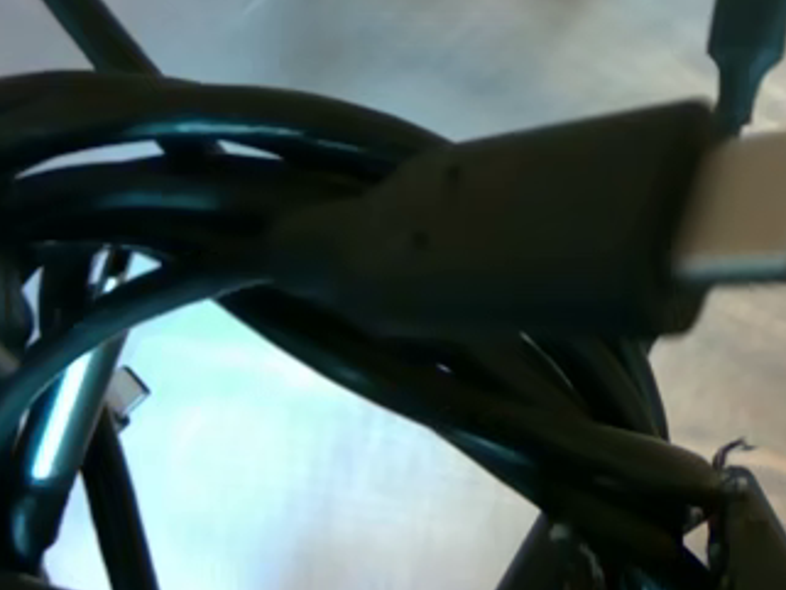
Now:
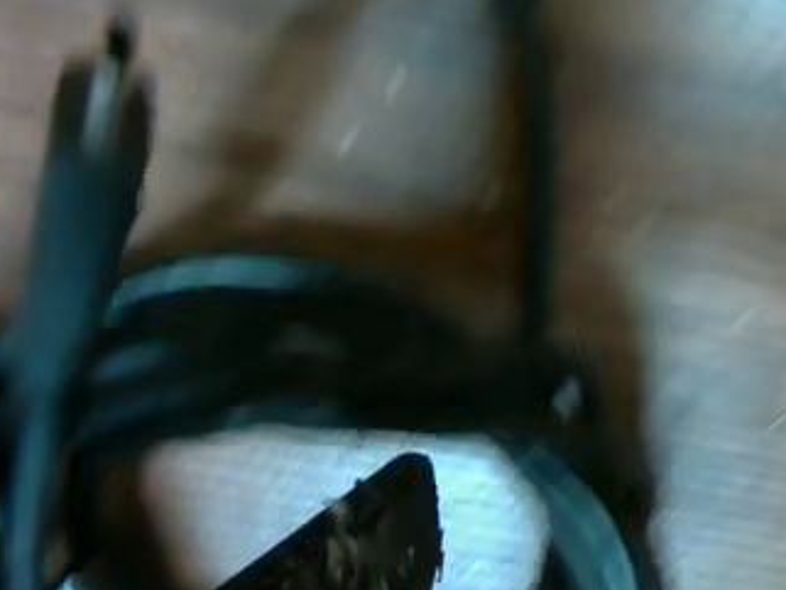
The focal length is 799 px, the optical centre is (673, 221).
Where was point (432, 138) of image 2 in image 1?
[271, 27]
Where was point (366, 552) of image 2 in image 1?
on the gripper
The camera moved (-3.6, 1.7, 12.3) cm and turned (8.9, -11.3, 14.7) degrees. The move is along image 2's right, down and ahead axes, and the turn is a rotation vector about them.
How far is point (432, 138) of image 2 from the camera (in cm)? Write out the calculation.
In image 1: (271, 27)
Lens distortion: small
With the camera's turn undone = (271, 27) rotated by (-8.9, 11.3, -14.7) degrees = (439, 242)
Shift in y = 242 − 138 = 104 px
Pixels from centre = 242 − 221 = 21 px
Depth = (focal length × move down − pixels from centre × move ahead) ÷ shift = (799 × 1.7 − 21 × 12.3) ÷ 104 = (1358.3 − 258.3) ÷ 104 = 1100 ÷ 104 = 10.6 cm
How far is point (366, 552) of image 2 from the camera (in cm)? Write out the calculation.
In image 1: it moves with the camera, so can't triangulate
Depth by eye ≈ 7.3 cm
